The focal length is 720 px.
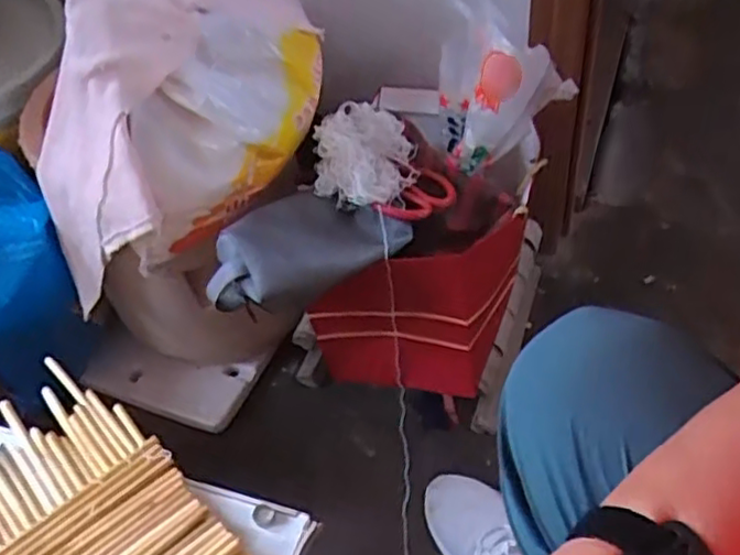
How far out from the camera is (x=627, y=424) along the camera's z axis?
39.1cm

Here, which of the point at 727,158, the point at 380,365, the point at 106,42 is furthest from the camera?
the point at 727,158

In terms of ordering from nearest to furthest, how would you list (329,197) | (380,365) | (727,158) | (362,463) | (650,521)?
(650,521)
(329,197)
(380,365)
(362,463)
(727,158)

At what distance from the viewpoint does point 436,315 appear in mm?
725

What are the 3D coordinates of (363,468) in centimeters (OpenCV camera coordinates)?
(-0.7, 24.7, 93.5)

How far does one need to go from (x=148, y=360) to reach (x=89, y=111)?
1.384ft

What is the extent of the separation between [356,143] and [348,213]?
70 mm

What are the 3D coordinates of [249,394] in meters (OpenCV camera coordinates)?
(-0.161, 0.157, 0.980)

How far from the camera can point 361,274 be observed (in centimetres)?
67.4

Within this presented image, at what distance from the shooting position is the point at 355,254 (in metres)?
0.69

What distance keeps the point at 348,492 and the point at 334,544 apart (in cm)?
7.0

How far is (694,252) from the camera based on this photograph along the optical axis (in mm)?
1169

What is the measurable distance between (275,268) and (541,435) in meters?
0.31

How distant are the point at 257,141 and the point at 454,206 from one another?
20.1cm

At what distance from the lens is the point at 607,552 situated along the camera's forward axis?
0.994ft

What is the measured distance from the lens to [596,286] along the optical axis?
3.663 feet

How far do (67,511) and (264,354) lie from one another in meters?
0.38

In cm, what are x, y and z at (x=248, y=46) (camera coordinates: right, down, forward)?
(-11.2, -21.2, 67.2)

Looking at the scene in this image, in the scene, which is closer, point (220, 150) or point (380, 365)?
point (220, 150)

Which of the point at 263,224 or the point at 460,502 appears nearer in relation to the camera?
the point at 263,224

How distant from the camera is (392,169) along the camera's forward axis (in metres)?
0.72

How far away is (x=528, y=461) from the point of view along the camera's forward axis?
43.2 centimetres

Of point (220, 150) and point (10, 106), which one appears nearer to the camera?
point (220, 150)
